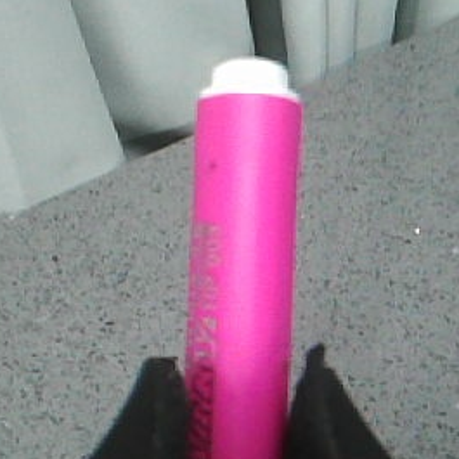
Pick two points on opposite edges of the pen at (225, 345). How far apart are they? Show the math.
True span ≈ 1.2 cm
Edge pixels: (187, 344), (289, 349)
Span in pixels = sqrt((289 - 187)^2 + (349 - 344)^2) = 102 px
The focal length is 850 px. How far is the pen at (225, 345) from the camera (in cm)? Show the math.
Distance = focal length * true span / span in pixels = 850 * 1.2 / 102 = 10.0 cm
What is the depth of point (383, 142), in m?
0.42
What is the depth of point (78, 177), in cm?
39.7
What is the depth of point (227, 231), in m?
0.10
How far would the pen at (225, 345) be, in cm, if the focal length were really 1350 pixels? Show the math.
Distance = focal length * true span / span in pixels = 1350 * 1.2 / 102 = 15.9 cm
